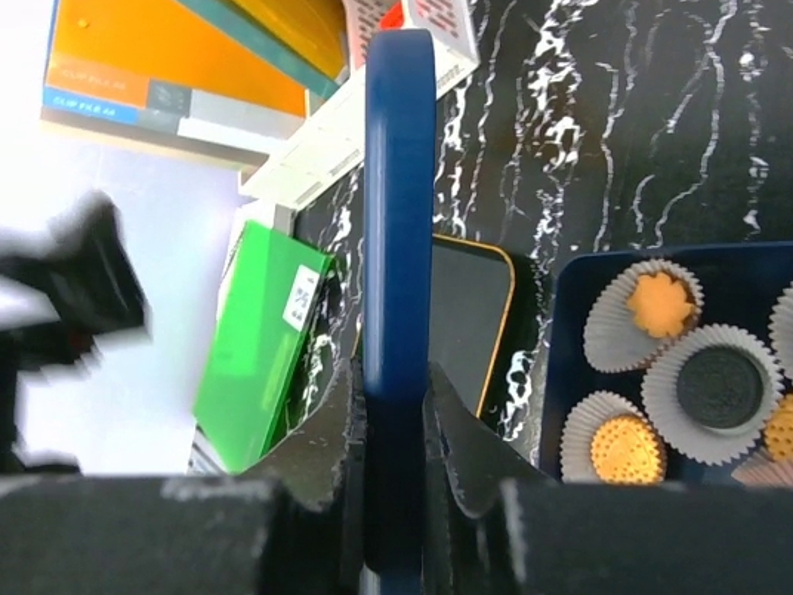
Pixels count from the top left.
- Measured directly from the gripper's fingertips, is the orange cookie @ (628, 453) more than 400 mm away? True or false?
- false
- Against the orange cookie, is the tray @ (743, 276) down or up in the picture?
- up
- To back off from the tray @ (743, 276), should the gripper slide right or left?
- left
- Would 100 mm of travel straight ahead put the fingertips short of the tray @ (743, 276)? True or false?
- true
